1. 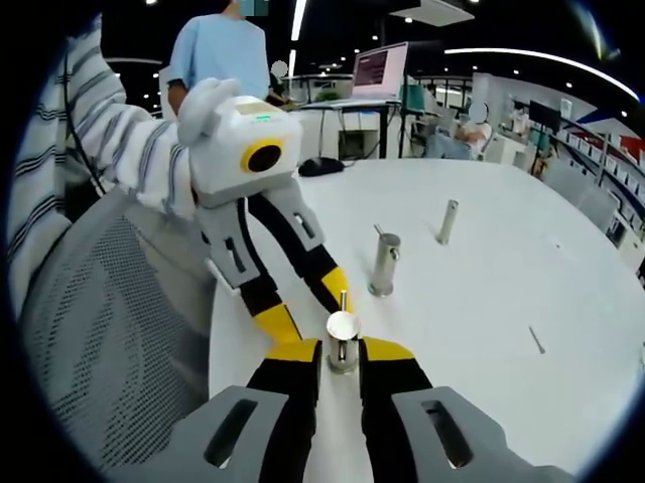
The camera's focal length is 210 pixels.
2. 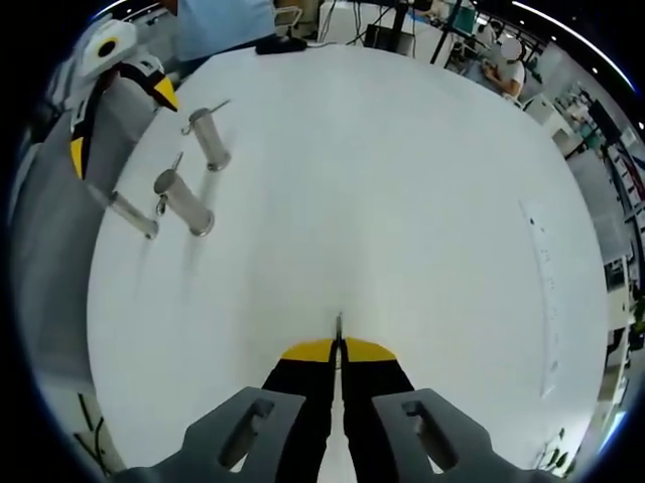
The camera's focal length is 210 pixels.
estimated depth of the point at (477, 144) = 24.6 cm.
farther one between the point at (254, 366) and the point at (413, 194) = The point at (413, 194).
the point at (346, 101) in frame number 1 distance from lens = 55.8 cm.
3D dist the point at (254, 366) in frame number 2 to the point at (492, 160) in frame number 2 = 38.4 cm.
